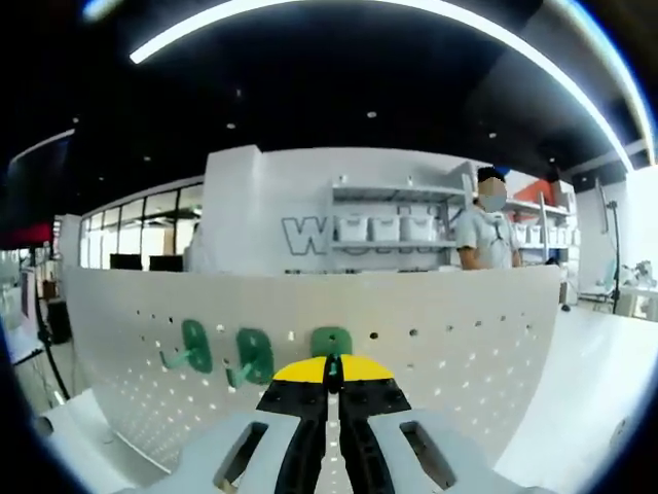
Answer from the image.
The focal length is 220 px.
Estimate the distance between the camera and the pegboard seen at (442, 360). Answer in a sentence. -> In this image, the depth of the pegboard seen at (442, 360) is roughly 0.13m.
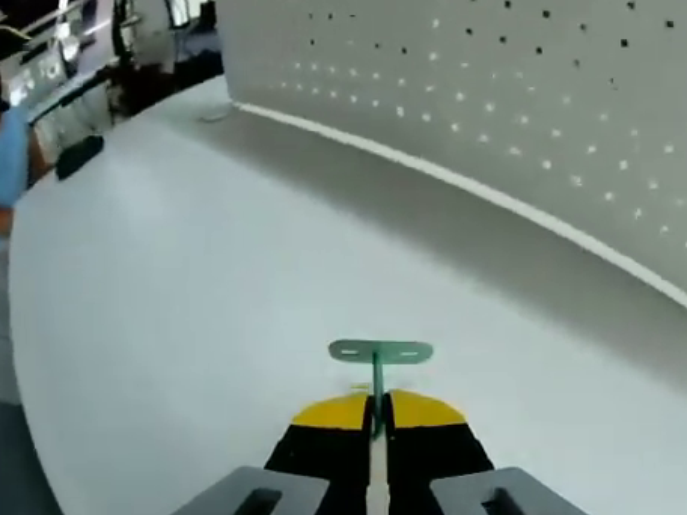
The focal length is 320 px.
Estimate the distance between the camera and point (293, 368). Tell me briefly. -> In this image, the depth of point (293, 368) is roughly 0.16m.
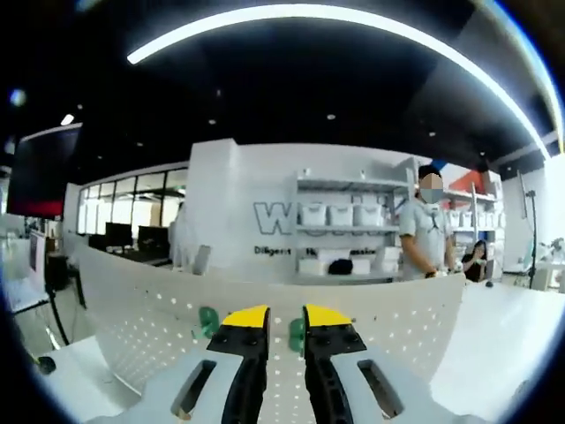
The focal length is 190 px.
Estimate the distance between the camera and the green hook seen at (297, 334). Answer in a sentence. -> In this image, the depth of the green hook seen at (297, 334) is roughly 0.17m.
